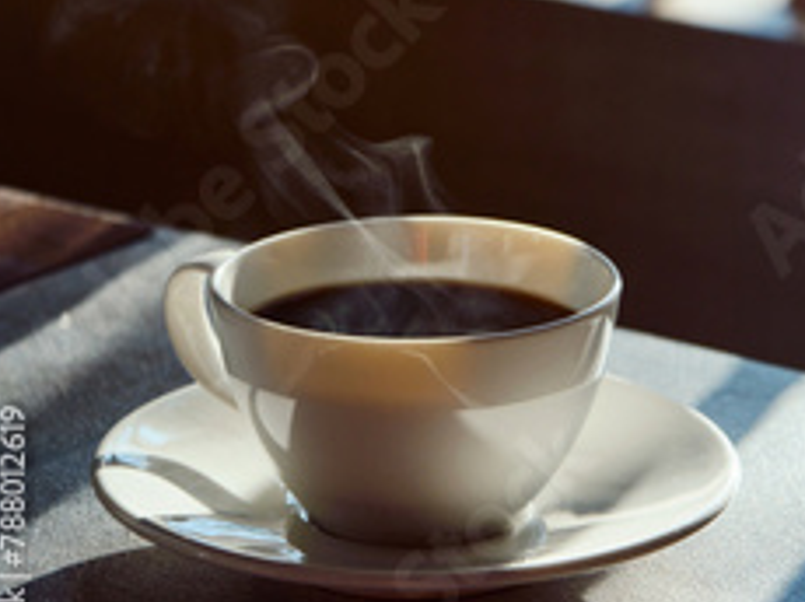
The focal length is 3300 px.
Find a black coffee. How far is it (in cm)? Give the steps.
Pixel: (411, 309)
Opposite edges: (257, 309), (568, 313)
Apparent span = sqrt((568 - 257)^2 + (313 - 309)^2) = 311 px
Real span ≈ 7.6 cm
Distance = focal length * real span / apparent span = 3300 * 7.6 / 311 = 80.6 cm
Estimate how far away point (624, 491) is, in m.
0.790
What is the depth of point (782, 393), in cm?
88.1
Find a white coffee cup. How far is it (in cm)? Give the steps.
Pixel: (404, 390)
Opposite edges: (176, 348), (593, 390)
Apparent span = sqrt((593 - 176)^2 + (390 - 348)^2) = 419 px
Real span ≈ 9.6 cm
Distance = focal length * real span / apparent span = 3300 * 9.6 / 419 = 75.6 cm
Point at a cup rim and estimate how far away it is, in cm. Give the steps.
Pixel: (418, 341)
Opposite edges: (215, 292), (621, 278)
Apparent span = sqrt((621 - 215)^2 + (292 - 278)^2) = 406 px
Real span ≈ 9.3 cm
Distance = focal length * real span / apparent span = 3300 * 9.3 / 406 = 75.6 cm
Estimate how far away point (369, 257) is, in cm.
82.5
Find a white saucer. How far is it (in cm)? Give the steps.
Pixel: (565, 533)
Opposite edges: (103, 498), (733, 491)
Apparent span = sqrt((733 - 103)^2 + (498 - 491)^2) = 630 px
Real span ≈ 14.9 cm
Distance = focal length * real span / apparent span = 3300 * 14.9 / 630 = 78.0 cm
